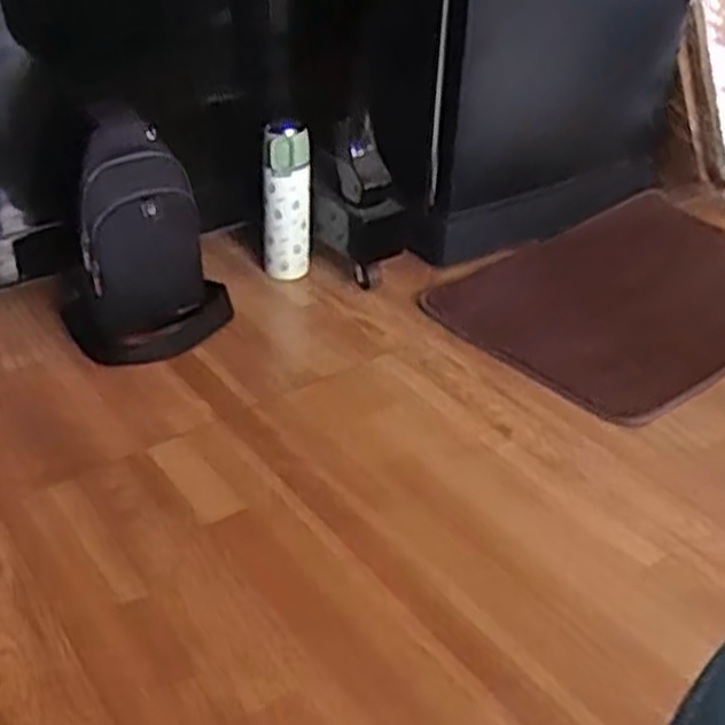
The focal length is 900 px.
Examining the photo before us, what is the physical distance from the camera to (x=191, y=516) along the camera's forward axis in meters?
0.931

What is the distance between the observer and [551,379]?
1.116 m

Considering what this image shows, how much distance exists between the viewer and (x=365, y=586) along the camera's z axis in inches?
33.46

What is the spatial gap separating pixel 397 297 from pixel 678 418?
1.415 ft

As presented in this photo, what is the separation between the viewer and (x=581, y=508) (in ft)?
3.165

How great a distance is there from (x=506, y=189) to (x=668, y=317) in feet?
0.969

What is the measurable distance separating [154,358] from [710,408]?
700 mm

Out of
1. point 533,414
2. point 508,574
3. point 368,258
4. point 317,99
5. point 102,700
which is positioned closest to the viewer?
point 102,700

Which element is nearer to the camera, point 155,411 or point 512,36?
point 155,411

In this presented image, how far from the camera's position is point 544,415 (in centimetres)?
106.2

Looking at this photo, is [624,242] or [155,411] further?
[624,242]

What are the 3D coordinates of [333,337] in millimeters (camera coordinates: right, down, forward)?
(-40, -34, 1229)

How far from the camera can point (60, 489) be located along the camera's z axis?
980 mm

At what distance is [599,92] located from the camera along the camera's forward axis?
137.4 cm

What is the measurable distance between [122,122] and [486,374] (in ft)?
1.872

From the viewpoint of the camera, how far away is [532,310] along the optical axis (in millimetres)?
1216

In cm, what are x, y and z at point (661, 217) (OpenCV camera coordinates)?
(46.4, -22.7, 142.4)

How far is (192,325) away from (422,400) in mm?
344

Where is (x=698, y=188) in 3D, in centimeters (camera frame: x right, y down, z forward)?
(53.1, -27.6, 145.3)

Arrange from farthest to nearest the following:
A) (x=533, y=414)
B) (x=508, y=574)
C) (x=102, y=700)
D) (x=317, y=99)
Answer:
(x=317, y=99), (x=533, y=414), (x=508, y=574), (x=102, y=700)

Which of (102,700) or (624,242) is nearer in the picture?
(102,700)

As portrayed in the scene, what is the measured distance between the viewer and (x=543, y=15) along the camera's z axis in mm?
1246

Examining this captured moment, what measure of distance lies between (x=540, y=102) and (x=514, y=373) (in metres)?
0.469
